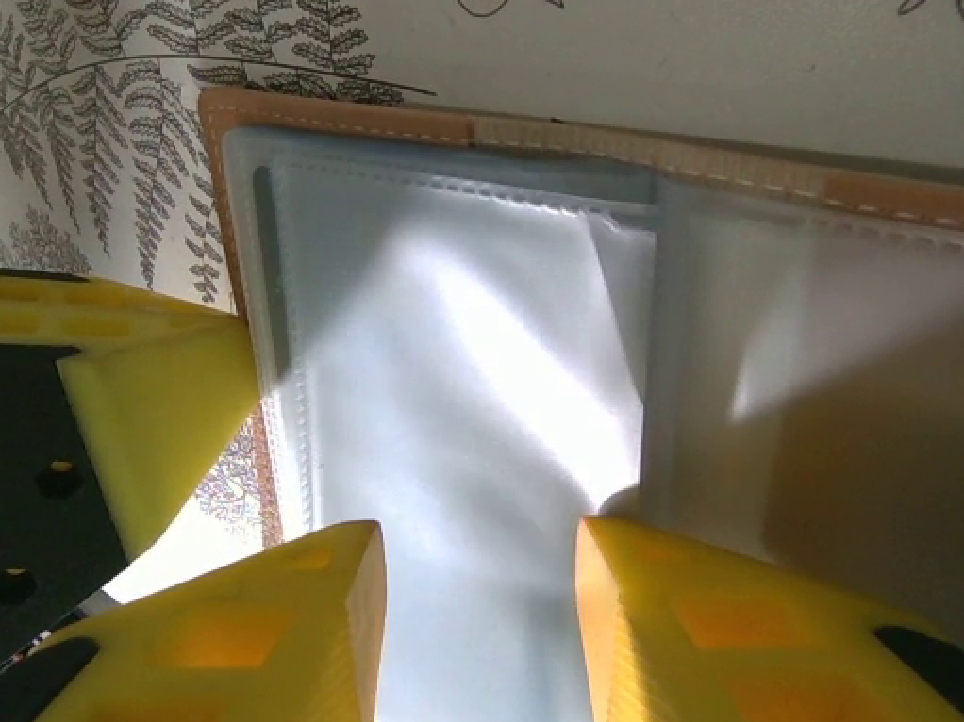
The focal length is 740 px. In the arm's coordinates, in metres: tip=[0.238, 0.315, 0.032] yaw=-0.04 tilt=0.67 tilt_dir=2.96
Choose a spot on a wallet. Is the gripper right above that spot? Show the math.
Wallet: at (529, 327)
Where the gripper would land: (552, 491)
Gap right in the image ~ -0.004 m
Gap up in the image ~ 0.025 m
Image right, in the arm's axes = (cos(yaw), sin(yaw)) = (cos(-0.04), sin(-0.04)) = (0.999, -0.040)
Image up, in the arm's axes = (-sin(yaw), cos(yaw)) = (0.040, 0.999)
Move = gap right * image right + gap up * image up = -0.004 * (0.999, -0.040) + 0.025 * (0.040, 0.999) = (-0.003, 0.025) m
Target = tip + move = (0.238, 0.315) + (-0.003, 0.025) = (0.235, 0.340) m
Distance to move = sqrt((-0.003)**2 + 0.025**2) = 0.025 m
Lined up (within 0.02 m)? 0.025 >= 0.02, so no
